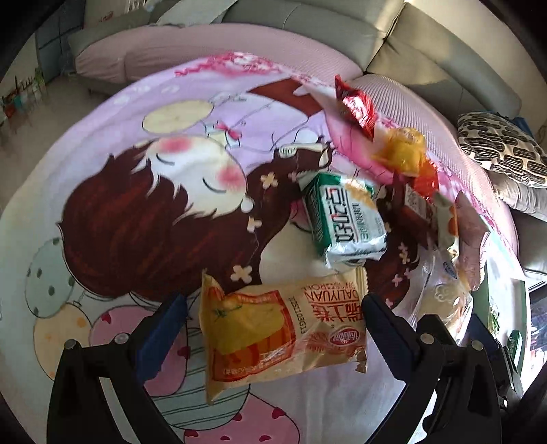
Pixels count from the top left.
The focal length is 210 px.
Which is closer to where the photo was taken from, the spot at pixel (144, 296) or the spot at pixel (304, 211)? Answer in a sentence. I'd say the spot at pixel (144, 296).
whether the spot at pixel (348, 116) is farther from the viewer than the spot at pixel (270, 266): yes
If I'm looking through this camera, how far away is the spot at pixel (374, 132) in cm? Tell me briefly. Somewhere near 24.3 centimeters.
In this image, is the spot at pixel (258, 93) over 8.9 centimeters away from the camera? yes
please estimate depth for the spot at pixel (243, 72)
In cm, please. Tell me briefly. Roughly 23.4 centimeters.
